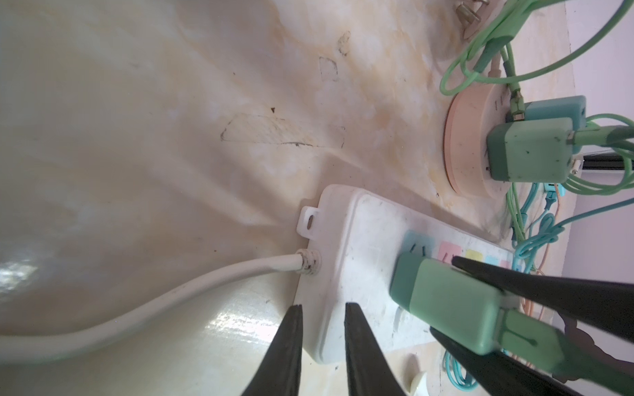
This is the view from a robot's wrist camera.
Check: the point at (525, 51) nearer than 5 inches to camera? Answer yes or no.
No.
Which sits further from the lens, the point at (203, 50) or the point at (300, 230)?
The point at (300, 230).
camera to the point at (151, 233) distance pls
3.5 inches.
How far back from the lens is the point at (281, 55)?
4.3 inches.
Is the point at (67, 136) less than 6 inches out from the lens? Answer yes or no.
Yes.
